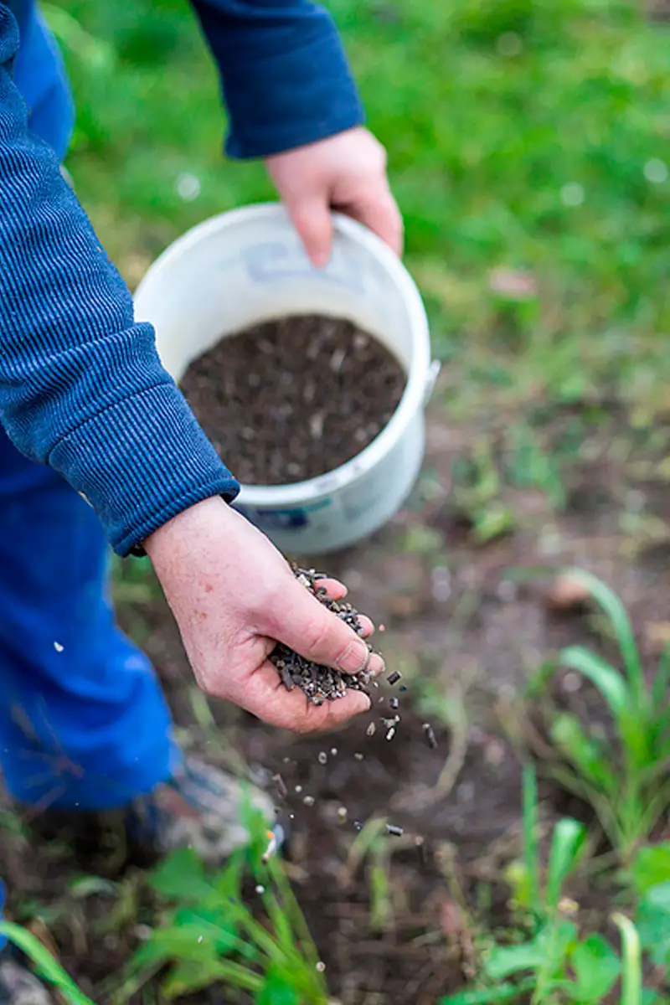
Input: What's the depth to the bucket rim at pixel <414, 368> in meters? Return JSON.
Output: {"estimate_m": 1.10}
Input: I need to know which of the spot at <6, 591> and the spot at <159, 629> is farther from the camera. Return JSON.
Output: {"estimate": "spot at <159, 629>"}
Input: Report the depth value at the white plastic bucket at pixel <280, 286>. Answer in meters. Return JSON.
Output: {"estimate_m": 1.25}
